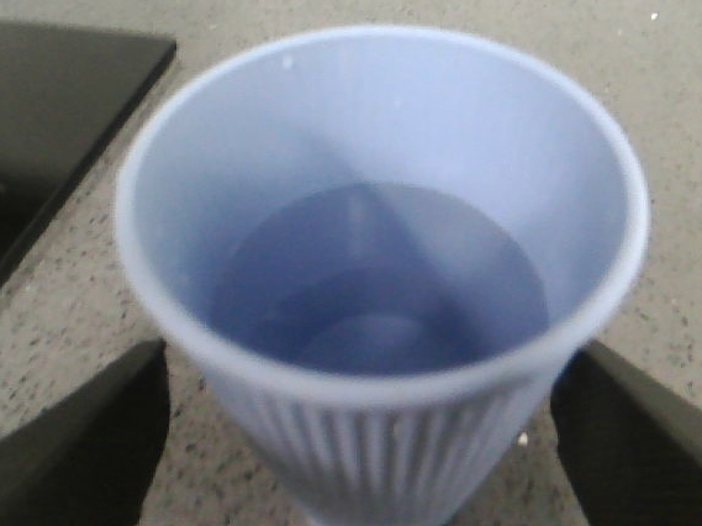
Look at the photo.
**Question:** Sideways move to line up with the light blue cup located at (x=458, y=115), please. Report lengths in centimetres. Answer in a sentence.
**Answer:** In the left-right direction, the light blue cup located at (x=458, y=115) is displaced from the claw by 1.9 centimetres to the right.

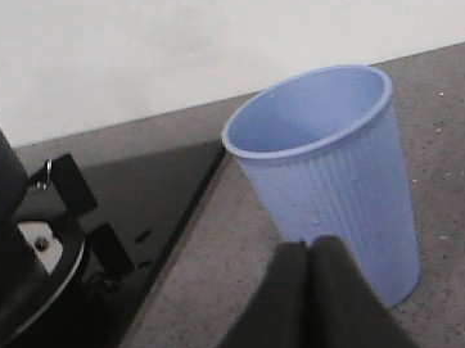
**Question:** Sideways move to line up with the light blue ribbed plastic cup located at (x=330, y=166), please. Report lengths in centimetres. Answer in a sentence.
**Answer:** In the left-right direction, the light blue ribbed plastic cup located at (x=330, y=166) is displaced from the claw by 0.8 centimetres to the right.

